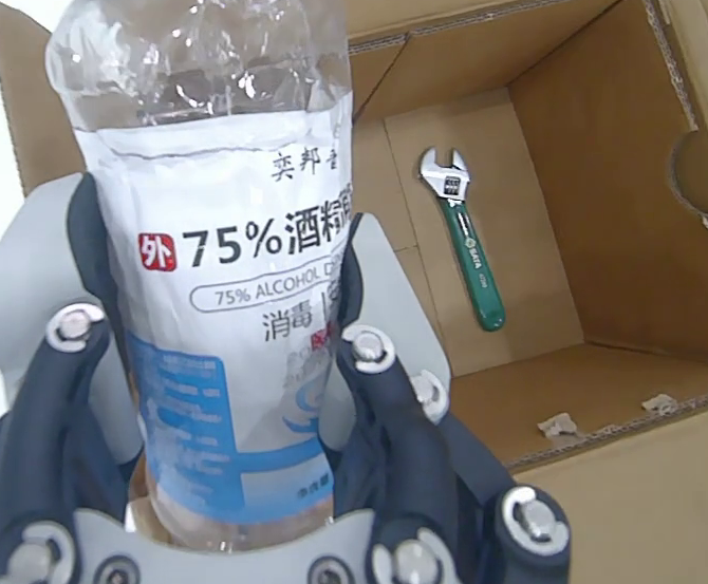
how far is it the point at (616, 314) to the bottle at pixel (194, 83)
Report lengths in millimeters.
~429 millimetres

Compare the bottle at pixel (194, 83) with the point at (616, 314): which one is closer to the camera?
The bottle at pixel (194, 83) is in front.

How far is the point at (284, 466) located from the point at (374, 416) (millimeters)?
~46 millimetres

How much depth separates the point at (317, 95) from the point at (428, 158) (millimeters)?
The point at (428, 158) is 351 millimetres farther back.

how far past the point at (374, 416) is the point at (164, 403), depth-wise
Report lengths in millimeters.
I'd say 28 millimetres.

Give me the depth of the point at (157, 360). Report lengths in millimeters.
Looks like 109 millimetres.

